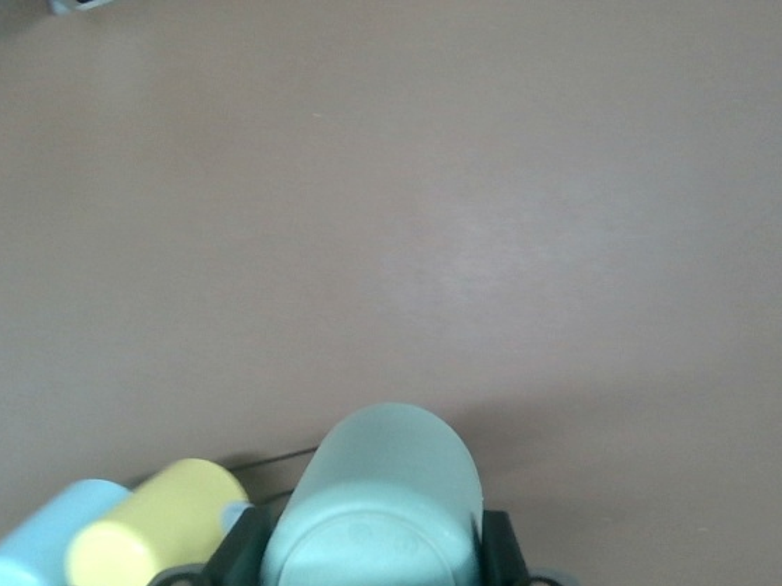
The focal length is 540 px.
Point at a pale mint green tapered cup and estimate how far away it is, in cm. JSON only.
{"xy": [373, 578], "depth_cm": 12.8}
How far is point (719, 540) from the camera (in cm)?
39.7
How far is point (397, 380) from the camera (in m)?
0.43
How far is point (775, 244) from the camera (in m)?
0.38
